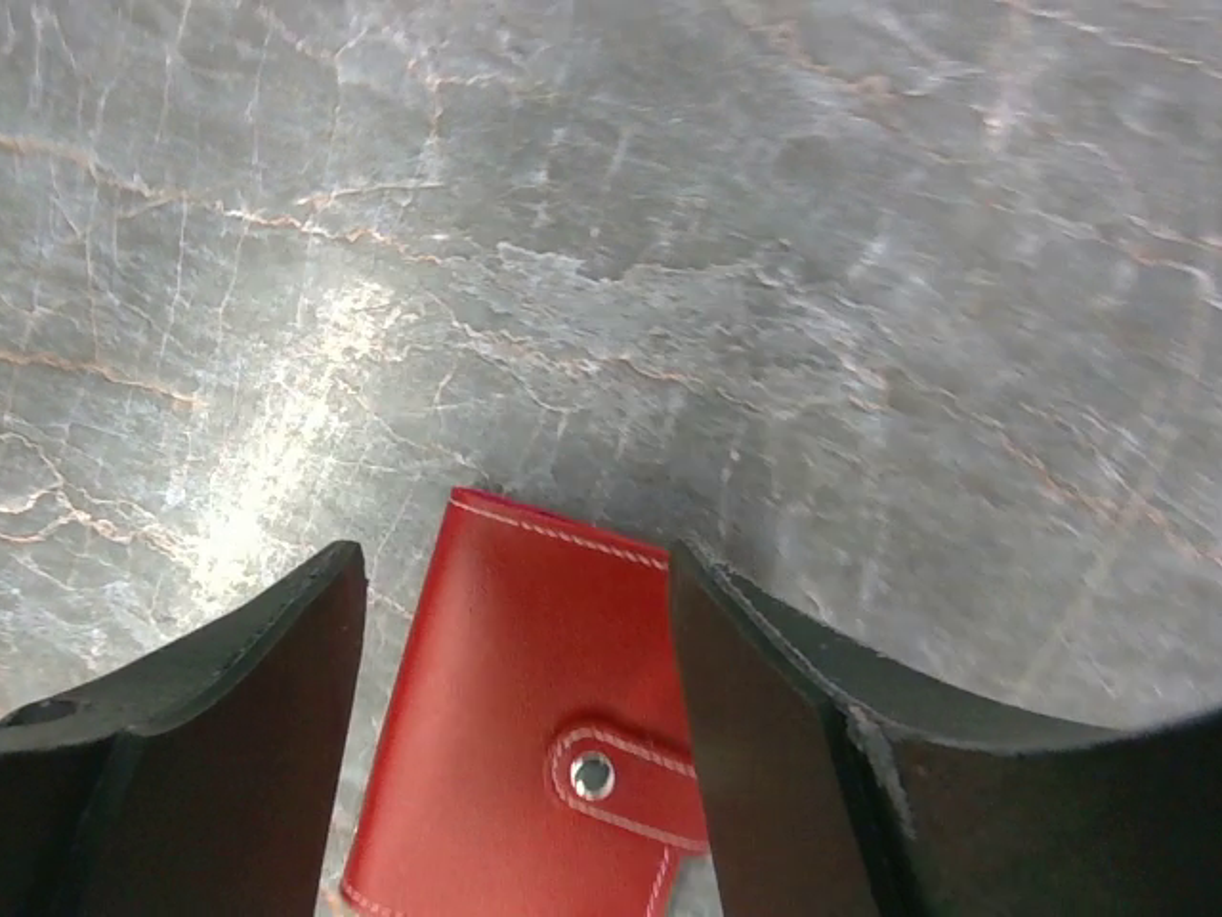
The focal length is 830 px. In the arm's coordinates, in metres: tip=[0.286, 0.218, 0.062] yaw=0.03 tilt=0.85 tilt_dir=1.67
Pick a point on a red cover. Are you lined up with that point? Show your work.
Red cover: pixel (535, 677)
Going straight down, the gripper lands at: (531, 532)
Error right in the picture ≈ 0.001 m
Error up in the picture ≈ -0.032 m
Picture right, in the arm's axes = (cos(yaw), sin(yaw)) = (cos(0.03), sin(0.03)) = (1.000, 0.030)
Picture up, in the arm's axes = (-sin(yaw), cos(yaw)) = (-0.030, 1.000)
Move = error right × picture right + error up × picture up = 0.001 × (1.000, 0.030) + (-0.032) × (-0.030, 1.000) = (0.002, -0.032) m
New position = tip + move = (0.286, 0.218) + (0.002, -0.032) = (0.288, 0.186) m
Length of the move = √(0.002² + (-0.032)²) = 0.032 m
Lined up (within 0.02 m)? 0.032 ≥ 0.02, so no
